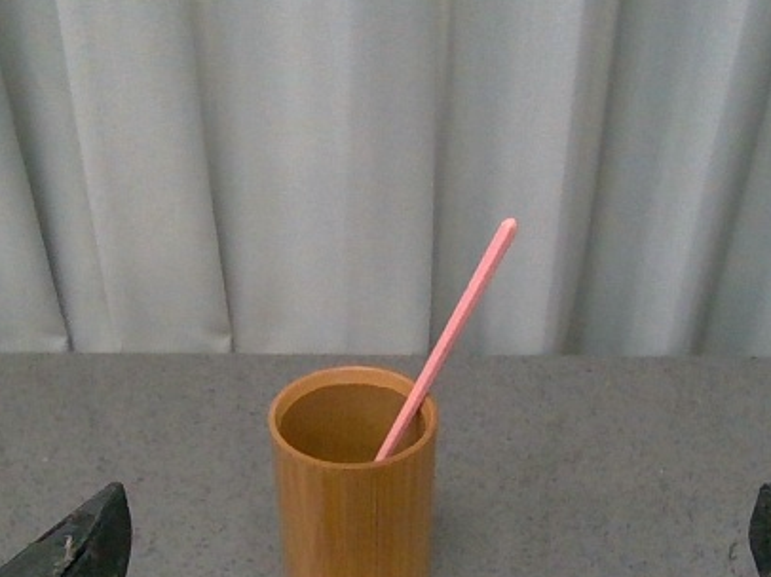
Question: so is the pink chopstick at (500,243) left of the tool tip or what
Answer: nope

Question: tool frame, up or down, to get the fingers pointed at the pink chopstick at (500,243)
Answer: down

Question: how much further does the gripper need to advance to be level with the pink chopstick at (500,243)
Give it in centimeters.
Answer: 25.6 centimeters

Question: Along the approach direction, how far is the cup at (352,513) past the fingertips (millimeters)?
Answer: 185 millimeters

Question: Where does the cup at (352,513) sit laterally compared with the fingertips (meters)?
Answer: left: 0.014 meters

